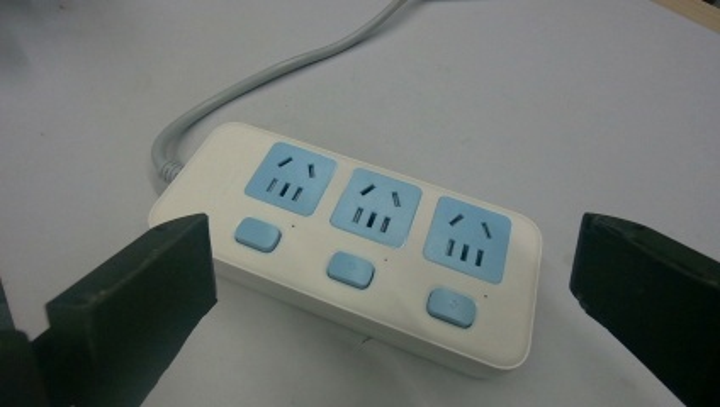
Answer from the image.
Which is farther away in this picture, the switch seen at [352, 270] or pixel [309, 146]?
Pixel [309, 146] sits farther back.
How much distance separates the camera from pixel [148, 304]?
6.7 centimeters from the camera.
Give me the range from the camera to pixel [304, 197].
The camera is 16.7 centimeters from pixel [304, 197].
Order pixel [77, 265] and pixel [150, 43] by distance to the camera: which is closest?
That would be pixel [77, 265].
In the actual world, the switch seen at [352, 270] is how far from pixel [99, 38]?
I'd say 26.2 centimeters.
